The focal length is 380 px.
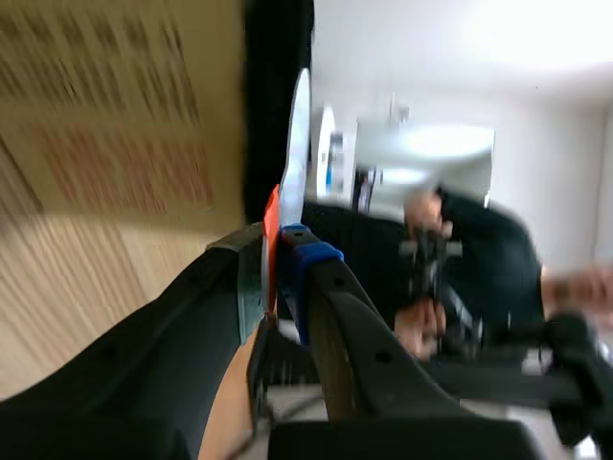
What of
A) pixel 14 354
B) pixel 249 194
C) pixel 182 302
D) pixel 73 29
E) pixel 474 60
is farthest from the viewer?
pixel 474 60

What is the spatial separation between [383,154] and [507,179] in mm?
897

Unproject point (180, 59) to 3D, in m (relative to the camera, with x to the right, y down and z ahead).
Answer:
(-0.038, -0.048, 0.106)

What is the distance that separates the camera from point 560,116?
235.9cm

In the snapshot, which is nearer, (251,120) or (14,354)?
(251,120)

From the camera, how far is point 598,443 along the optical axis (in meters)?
0.66

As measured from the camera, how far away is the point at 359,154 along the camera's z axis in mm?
2933

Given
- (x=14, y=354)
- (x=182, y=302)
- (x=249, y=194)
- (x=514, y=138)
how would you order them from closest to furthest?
(x=182, y=302) < (x=249, y=194) < (x=14, y=354) < (x=514, y=138)

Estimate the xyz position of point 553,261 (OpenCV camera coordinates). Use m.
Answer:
(1.558, 0.215, 2.394)

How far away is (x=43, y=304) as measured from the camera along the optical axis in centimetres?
17.5

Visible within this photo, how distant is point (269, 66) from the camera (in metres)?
0.11

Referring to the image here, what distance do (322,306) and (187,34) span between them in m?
0.08

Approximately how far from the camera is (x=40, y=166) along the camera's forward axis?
144 millimetres

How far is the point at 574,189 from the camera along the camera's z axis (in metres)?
2.37

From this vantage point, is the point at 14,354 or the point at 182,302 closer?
the point at 182,302

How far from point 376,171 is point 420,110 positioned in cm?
62.1

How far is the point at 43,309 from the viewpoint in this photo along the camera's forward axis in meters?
0.17

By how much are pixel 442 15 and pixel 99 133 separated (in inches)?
74.99

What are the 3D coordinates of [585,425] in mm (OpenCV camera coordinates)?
(498, 360, 672)

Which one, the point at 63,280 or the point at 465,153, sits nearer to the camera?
the point at 63,280

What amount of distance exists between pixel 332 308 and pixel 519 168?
272.4cm

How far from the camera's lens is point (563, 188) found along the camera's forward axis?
2375 mm

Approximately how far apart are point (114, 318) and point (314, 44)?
2.10m
